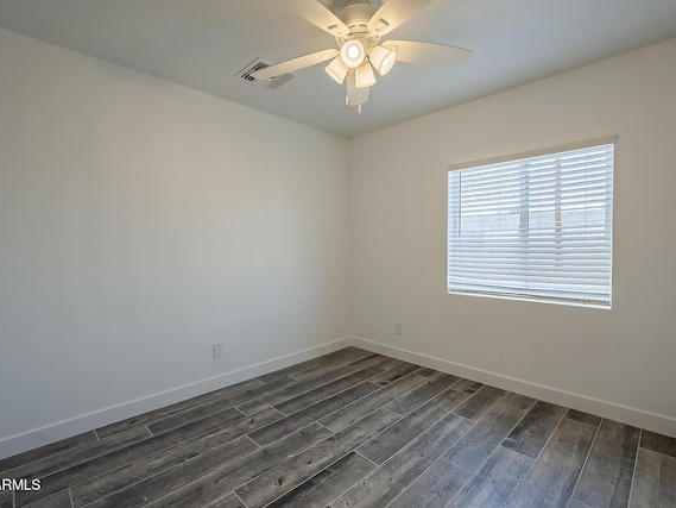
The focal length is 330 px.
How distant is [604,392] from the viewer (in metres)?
2.41

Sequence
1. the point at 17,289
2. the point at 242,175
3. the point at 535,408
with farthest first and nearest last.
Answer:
the point at 242,175
the point at 535,408
the point at 17,289

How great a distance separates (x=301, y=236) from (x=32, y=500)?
2692 millimetres

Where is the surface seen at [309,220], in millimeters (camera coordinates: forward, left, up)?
(3690, 323, 375)

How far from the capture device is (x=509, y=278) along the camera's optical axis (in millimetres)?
2905

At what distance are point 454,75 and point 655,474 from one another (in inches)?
110

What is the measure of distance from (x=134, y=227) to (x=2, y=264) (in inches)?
29.5

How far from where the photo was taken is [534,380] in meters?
2.72

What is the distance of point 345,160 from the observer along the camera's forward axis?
4.08 metres

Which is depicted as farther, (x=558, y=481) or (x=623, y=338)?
(x=623, y=338)

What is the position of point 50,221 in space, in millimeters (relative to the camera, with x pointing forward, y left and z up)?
(2128, 1884, 210)

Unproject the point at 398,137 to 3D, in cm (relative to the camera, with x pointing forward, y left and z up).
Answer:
(359, -66, 127)

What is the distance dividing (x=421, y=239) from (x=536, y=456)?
6.62ft

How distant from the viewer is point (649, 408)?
2.24 metres

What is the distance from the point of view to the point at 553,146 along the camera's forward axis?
102 inches

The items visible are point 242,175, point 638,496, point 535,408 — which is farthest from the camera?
point 242,175

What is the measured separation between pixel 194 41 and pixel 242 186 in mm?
1237

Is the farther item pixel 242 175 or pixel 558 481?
pixel 242 175

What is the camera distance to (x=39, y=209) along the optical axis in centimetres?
209

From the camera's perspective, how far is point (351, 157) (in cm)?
410

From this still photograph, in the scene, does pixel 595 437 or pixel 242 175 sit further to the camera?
pixel 242 175

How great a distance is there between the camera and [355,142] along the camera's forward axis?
403 centimetres

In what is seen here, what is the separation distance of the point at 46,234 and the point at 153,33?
57.3 inches
